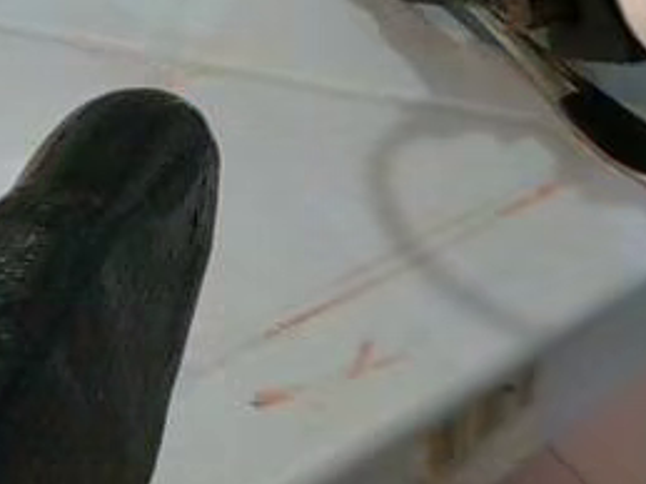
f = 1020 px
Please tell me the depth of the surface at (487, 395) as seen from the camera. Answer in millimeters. Approximately 203 millimeters.
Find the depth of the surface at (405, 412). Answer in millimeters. The depth is 197 millimeters.
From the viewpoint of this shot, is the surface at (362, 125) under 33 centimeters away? yes
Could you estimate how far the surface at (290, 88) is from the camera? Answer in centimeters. I'd say 26.4 centimeters.
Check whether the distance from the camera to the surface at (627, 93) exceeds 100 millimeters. yes
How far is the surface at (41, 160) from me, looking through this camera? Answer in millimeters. 87 millimeters.
